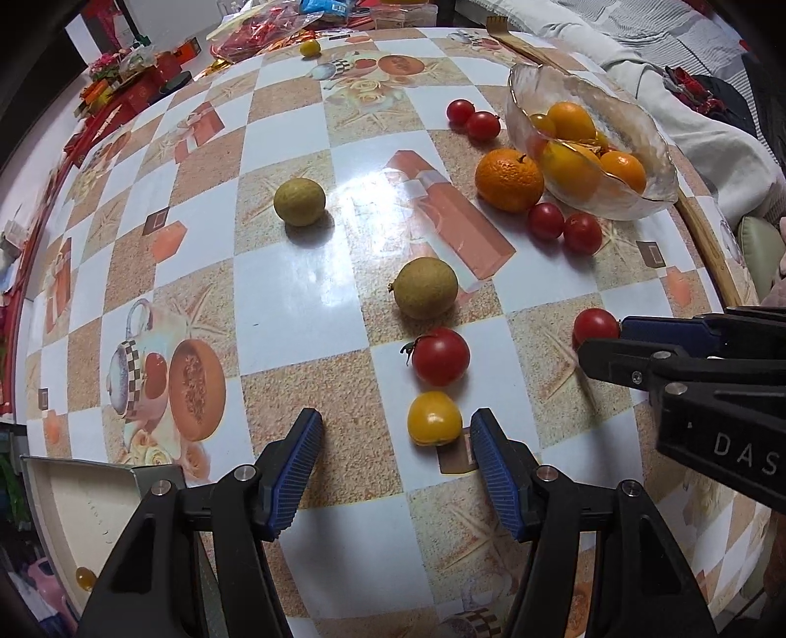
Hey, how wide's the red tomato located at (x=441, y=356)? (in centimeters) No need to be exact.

I'd put it at 2 centimeters.

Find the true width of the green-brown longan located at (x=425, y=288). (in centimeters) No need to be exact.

3 centimeters wide.

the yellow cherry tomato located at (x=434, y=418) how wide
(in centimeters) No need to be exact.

Around 2 centimeters, I'd say.

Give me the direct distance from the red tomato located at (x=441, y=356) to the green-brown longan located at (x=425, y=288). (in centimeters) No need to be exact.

About 3 centimeters apart.

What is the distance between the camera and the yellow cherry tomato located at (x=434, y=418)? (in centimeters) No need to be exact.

It's 11 centimeters away.

